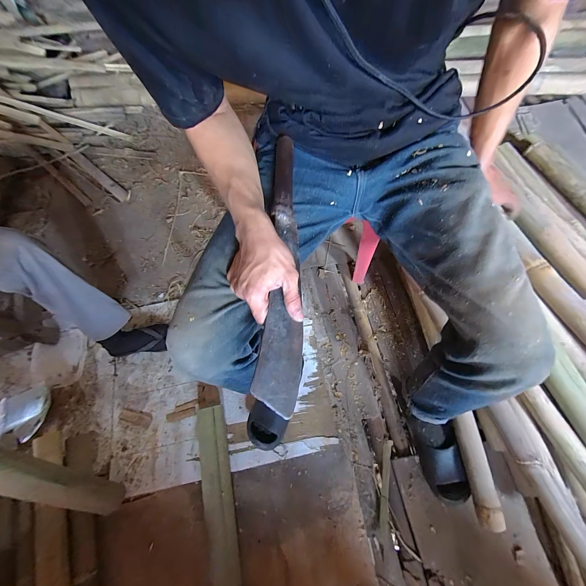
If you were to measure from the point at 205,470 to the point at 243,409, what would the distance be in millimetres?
181

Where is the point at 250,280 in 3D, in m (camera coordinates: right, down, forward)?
(-0.055, -0.016, 0.317)

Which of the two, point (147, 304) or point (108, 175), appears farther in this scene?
point (108, 175)

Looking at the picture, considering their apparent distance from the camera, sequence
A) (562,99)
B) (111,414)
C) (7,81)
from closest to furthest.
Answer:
(111,414) < (7,81) < (562,99)

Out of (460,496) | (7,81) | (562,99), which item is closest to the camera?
(460,496)

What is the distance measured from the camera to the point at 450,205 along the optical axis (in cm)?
40.0

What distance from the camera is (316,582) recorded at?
65.8 centimetres

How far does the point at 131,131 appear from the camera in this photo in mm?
1216

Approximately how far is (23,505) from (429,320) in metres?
1.30

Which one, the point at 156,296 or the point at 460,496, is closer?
the point at 460,496

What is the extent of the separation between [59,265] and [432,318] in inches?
39.58

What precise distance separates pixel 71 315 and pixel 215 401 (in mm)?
481

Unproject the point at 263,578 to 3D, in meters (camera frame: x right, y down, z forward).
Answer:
(-0.079, 0.777, 0.675)

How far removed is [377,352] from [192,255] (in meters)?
0.80

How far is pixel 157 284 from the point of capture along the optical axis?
3.085ft

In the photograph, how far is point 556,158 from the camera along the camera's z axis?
101.1 centimetres

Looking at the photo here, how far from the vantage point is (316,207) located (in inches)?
17.09

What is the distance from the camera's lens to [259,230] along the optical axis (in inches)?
12.83

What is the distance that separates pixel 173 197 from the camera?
1091 mm

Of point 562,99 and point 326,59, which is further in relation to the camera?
point 562,99

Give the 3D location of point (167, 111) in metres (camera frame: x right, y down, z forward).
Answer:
(-0.168, -0.244, 0.334)

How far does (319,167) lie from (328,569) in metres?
0.99

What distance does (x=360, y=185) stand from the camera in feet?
1.44
